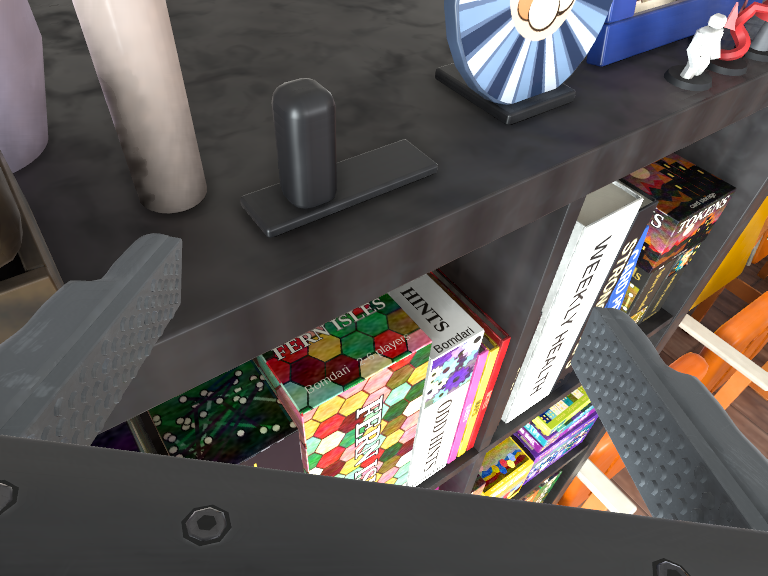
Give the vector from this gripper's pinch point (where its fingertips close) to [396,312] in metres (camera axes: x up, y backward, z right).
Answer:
(-0.013, -0.240, 0.008)

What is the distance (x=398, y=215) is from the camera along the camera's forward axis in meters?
0.27

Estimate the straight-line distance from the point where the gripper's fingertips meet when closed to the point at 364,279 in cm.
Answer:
11.3

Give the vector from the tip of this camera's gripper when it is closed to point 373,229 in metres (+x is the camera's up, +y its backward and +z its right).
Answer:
(0.032, -0.109, -0.006)

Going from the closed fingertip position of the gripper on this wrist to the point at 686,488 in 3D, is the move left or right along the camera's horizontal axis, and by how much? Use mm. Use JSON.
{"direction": "right", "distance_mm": 55}

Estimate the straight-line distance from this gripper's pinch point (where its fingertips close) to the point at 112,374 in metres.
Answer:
0.07

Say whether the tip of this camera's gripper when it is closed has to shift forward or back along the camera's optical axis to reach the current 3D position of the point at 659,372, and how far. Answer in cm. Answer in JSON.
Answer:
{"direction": "back", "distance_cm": 2.7}

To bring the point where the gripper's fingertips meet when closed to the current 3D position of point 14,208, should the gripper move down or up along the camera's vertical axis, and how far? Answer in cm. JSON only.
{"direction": "up", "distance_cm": 2.8}

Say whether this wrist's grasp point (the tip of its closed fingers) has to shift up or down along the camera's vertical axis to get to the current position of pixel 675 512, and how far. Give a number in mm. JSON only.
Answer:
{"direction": "down", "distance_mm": 39}

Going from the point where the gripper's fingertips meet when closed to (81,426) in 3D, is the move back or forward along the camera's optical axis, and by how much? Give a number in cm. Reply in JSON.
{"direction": "back", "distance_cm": 5.5}

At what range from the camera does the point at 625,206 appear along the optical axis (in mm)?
433

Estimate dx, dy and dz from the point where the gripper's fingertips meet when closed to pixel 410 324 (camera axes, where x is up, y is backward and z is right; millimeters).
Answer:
(-21, -233, 17)

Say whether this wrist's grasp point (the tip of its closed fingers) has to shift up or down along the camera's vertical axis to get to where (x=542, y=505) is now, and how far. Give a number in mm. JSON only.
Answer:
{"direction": "down", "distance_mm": 22}

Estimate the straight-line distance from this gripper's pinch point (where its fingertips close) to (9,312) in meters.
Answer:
0.12

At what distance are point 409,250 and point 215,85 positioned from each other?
6.99 inches

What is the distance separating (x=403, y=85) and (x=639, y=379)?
0.929ft

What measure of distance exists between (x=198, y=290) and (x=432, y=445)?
13.42 inches

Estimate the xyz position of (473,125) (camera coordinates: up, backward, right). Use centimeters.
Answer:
(9.7, -33.1, 5.3)

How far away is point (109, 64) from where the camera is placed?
210 mm

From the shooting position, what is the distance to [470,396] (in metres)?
0.49
